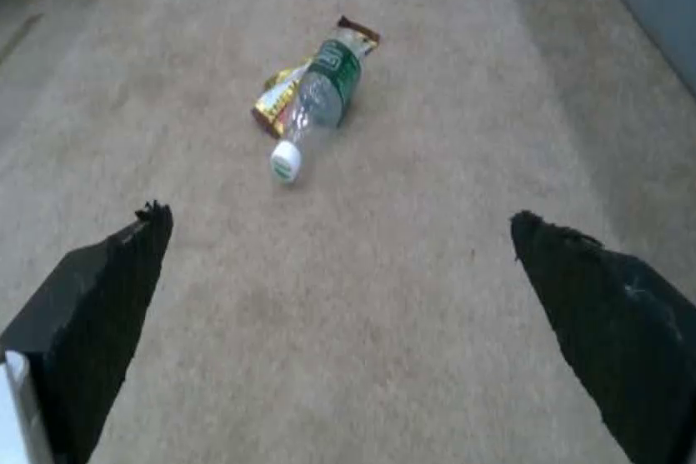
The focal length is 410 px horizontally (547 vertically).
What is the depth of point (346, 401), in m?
0.32
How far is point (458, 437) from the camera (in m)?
0.29
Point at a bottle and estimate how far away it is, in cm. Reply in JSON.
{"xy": [317, 110], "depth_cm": 47.1}
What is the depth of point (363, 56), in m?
0.58
